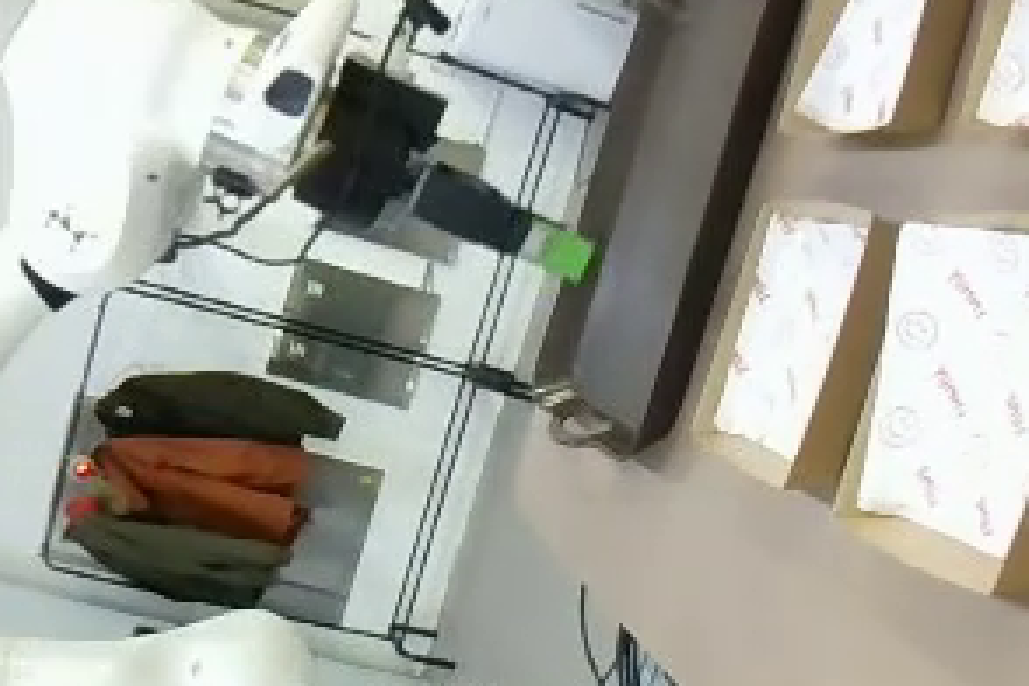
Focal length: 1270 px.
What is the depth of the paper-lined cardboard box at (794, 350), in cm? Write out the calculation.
Real size ≈ 15.1 cm
Edges: (760, 477), (835, 204)
Apparent size = sqrt((835 - 760)^2 + (477 - 204)^2) = 283 px
Depth = focal length * real size / apparent size = 1270 * 15.1 / 283 = 67.8 cm
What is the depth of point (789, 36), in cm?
79.3
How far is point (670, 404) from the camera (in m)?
0.834
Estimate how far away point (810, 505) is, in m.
0.644
